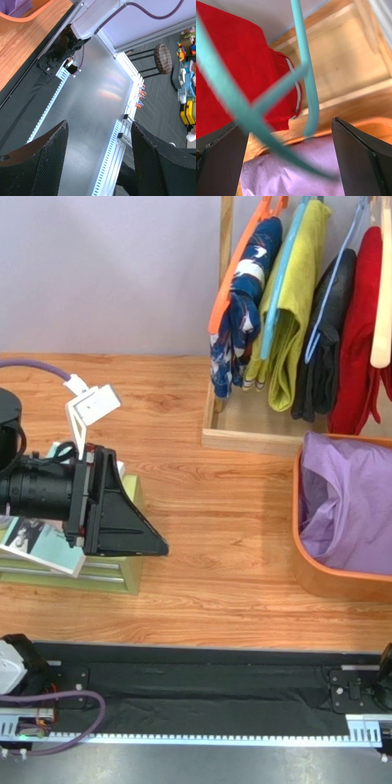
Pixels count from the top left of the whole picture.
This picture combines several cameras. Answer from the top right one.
**Question:** Please tell me the depth of the point at (363, 21) as seen from the camera. Reply in plain English.
**Answer:** Measured from the camera, the point at (363, 21) is 48.9 centimeters away.

**Question:** Between the point at (281, 19) and the point at (354, 183), which is at greater depth? Reply in plain English.
**Answer:** Between the point at (281, 19) and the point at (354, 183), the object deeper in the scene is the point at (281, 19).

**Question:** Is the point at (313, 59) less than 30 centimeters away from where the picture was taken? Write 1 for yes and 0 for no.
**Answer:** 0

**Question:** Would you say the point at (301, 114) or the point at (264, 55) is farther from the camera? Reply in plain English.
**Answer:** Between the point at (301, 114) and the point at (264, 55), the greater distance from the camera belongs to the point at (301, 114).

**Question:** Tell me how far into the scene the point at (212, 7) sits, measured from the camera. Reply in plain English.
**Answer:** Along the camera's viewing axis, the point at (212, 7) is 32.3 centimeters out.

**Question:** How far would I have to move to get from the point at (354, 183) to the point at (264, 55) in a straight line? Reply in plain English.
**Answer:** The point at (264, 55) lies at a distance from the point at (354, 183) of about 30.9 centimeters.

